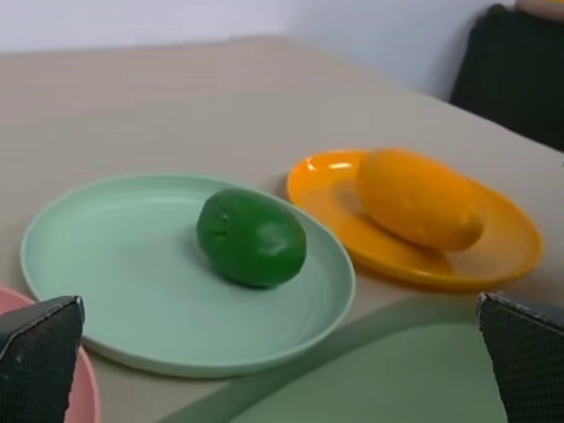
- If someone named the wrong side of the yellow fruit seen at (415,195) for the green fruit seen at (250,238) from the camera's view, which side would the error say: left or right?
[A] left
[B] right
- [B] right
- A bar sliding in from the right side of the image would reach which one last, the green fruit seen at (250,238) or the yellow fruit seen at (415,195)?
[A] the yellow fruit
[B] the green fruit
- [B] the green fruit
